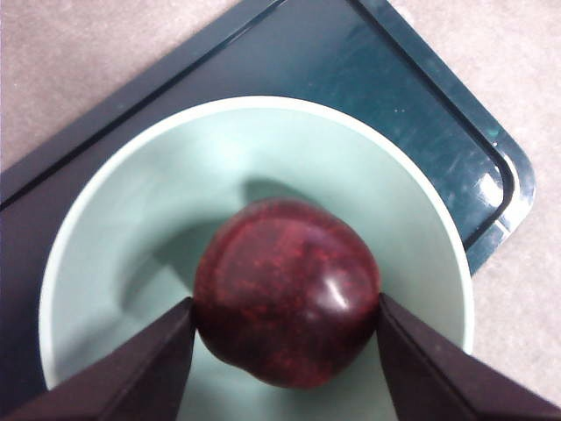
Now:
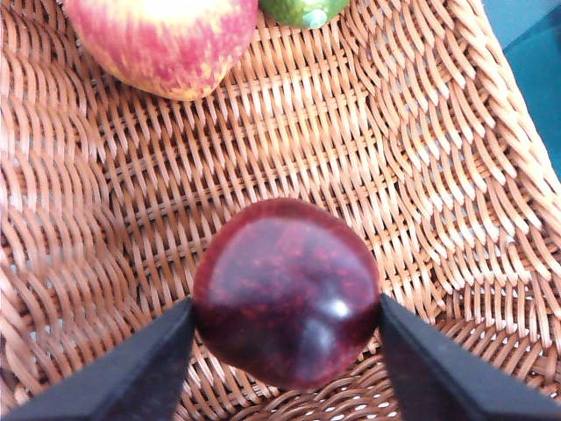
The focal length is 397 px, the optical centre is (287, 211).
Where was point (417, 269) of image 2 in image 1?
out of view
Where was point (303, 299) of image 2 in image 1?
moved
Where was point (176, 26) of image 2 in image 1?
out of view
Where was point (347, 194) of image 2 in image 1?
out of view
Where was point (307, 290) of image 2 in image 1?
moved
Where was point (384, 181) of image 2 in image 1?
out of view
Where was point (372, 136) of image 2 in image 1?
out of view
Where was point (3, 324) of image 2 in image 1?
out of view
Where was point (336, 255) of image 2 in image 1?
moved
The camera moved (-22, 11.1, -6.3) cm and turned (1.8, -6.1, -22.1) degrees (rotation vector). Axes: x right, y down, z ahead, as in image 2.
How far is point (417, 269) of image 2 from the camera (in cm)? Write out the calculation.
Same point in image 1: out of view, so can't triangulate
Depth ≈ 19.3 cm
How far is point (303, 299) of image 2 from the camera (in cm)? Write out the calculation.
Same point in image 1: it moved, so can't triangulate
Depth ≈ 11.4 cm
